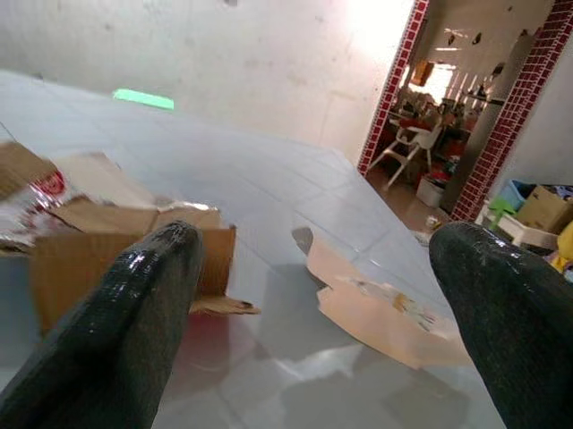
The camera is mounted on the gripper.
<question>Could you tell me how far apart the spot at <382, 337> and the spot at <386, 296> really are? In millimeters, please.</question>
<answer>Just about 27 mm.</answer>
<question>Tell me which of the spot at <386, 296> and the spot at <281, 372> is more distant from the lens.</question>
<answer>The spot at <386, 296> lies farther out.</answer>
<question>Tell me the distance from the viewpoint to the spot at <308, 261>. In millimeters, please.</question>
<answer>Looks like 287 mm.</answer>
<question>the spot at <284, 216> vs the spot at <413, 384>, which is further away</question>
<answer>The spot at <284, 216>, I'd say.</answer>
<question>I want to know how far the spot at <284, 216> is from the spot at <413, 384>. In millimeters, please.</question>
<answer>It's about 222 mm.</answer>
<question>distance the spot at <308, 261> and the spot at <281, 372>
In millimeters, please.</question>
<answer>Roughly 105 mm.</answer>
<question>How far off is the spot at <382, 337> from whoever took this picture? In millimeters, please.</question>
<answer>Approximately 234 mm.</answer>
